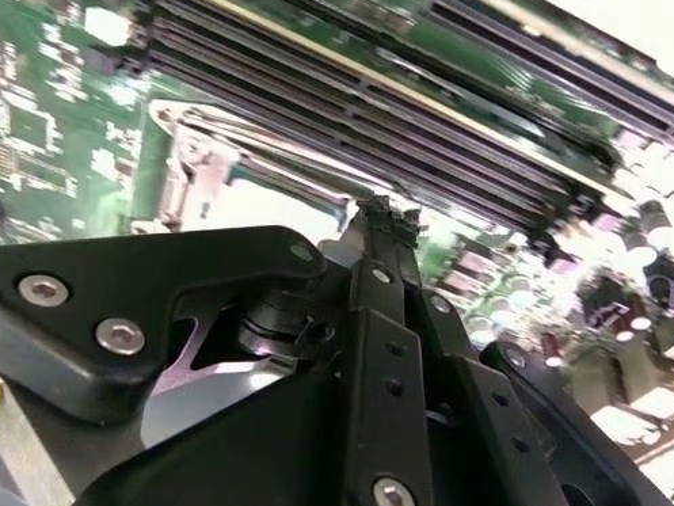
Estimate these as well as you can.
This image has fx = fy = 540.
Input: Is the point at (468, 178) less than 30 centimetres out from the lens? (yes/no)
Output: Yes
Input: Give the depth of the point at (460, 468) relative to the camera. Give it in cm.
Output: Approximately 8 centimetres.
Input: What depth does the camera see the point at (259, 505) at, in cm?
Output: 6 centimetres from the camera.
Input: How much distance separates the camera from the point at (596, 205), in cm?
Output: I'd estimate 16 centimetres.
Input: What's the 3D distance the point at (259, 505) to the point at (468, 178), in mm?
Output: Looks like 133 millimetres.
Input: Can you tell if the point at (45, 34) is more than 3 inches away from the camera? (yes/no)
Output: Yes
